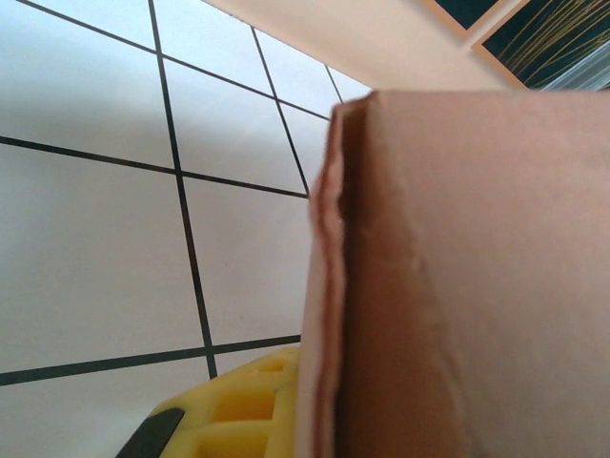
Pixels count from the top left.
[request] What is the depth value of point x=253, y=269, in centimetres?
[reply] roughly 21 cm
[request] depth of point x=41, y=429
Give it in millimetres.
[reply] roughly 121 mm
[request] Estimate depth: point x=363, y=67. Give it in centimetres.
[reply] roughly 48 cm
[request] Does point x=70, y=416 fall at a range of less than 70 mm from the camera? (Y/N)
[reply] N
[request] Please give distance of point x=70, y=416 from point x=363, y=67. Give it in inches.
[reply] roughly 18 in
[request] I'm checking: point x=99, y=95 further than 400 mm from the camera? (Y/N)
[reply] N
